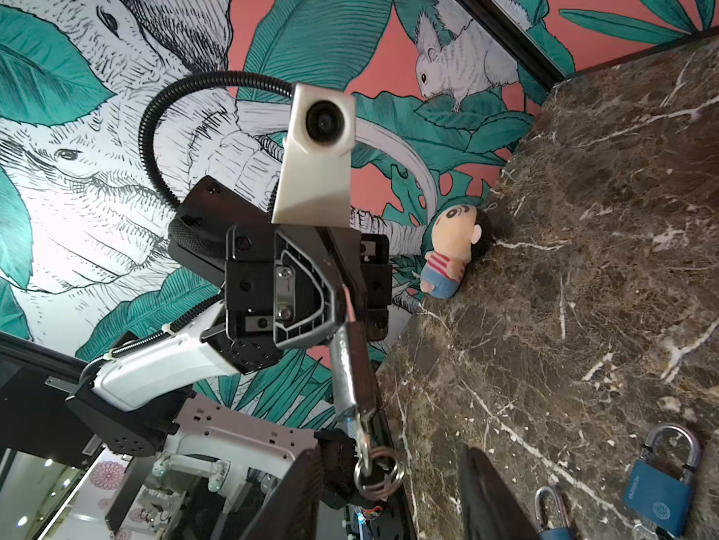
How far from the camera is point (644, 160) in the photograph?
383 millimetres

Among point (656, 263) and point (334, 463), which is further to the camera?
point (334, 463)

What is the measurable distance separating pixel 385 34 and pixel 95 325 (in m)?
0.812

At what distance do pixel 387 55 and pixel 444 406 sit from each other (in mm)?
619

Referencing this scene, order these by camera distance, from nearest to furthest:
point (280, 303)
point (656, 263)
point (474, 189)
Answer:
point (280, 303) < point (656, 263) < point (474, 189)

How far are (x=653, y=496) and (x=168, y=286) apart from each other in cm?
81.3

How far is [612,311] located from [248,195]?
0.642 metres

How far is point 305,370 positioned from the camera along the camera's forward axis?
0.833 m

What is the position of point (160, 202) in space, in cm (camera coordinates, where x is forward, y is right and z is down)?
(68.3, -38.5, -12.2)

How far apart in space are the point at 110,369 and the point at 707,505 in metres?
0.552

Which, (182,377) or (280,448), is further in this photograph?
(280,448)

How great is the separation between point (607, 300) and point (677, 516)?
0.194 m

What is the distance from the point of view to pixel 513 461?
36.4cm

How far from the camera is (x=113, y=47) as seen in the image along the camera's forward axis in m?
0.603

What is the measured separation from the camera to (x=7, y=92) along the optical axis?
607mm

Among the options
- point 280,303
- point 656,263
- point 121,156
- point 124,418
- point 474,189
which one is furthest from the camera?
point 474,189

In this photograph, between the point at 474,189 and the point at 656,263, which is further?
the point at 474,189

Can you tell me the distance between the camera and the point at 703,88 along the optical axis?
35.4 cm

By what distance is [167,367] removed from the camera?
0.358 metres

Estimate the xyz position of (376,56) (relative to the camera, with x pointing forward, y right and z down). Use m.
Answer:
(0.655, 0.036, -0.390)

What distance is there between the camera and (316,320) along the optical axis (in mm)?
155

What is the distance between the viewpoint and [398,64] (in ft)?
2.174

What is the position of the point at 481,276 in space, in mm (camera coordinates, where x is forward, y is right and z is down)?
(586, 223, 12)
